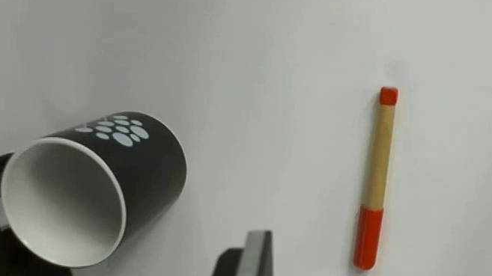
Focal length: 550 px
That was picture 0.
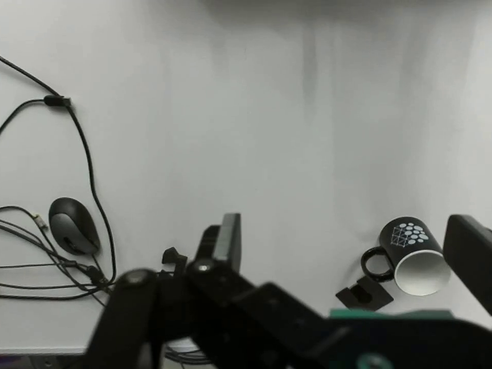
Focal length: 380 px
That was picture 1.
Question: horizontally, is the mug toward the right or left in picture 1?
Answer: Right

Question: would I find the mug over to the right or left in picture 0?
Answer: Left

